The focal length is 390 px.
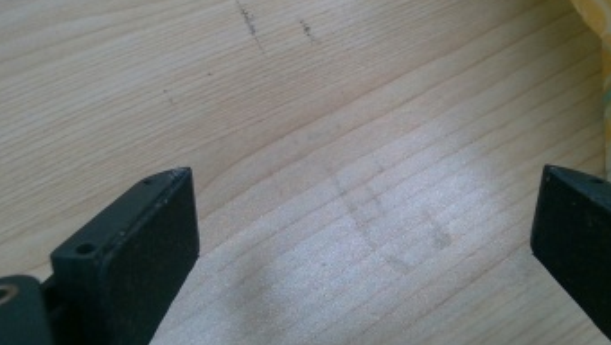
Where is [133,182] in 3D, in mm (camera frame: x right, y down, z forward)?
(-63, 4, 145)

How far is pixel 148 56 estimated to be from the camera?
0.555 feet

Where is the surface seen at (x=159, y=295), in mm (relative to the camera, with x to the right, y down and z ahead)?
(-29, 25, 80)

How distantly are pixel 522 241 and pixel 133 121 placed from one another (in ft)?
0.482

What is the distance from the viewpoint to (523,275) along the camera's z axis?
11.7cm

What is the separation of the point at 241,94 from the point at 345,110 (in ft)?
0.138

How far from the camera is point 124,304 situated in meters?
0.068

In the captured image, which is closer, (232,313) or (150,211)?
(150,211)

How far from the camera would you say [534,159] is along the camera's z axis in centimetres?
13.1

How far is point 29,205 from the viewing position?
14.6 cm

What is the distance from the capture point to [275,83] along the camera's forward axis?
0.156 metres

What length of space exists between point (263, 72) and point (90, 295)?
115 millimetres

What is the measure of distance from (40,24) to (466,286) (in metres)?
0.213

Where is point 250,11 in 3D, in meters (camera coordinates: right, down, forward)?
(-0.024, -0.072, 0.173)

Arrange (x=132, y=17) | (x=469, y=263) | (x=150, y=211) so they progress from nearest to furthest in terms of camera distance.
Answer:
1. (x=150, y=211)
2. (x=469, y=263)
3. (x=132, y=17)

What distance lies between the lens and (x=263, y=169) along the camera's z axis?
0.462ft

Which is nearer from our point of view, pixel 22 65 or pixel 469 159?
pixel 469 159

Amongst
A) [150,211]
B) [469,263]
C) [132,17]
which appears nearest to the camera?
[150,211]

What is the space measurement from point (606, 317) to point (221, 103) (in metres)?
0.134

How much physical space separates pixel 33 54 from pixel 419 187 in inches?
6.96

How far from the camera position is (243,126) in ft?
0.489

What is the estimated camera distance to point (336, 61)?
0.157 metres

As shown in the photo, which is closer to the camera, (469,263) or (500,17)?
(469,263)
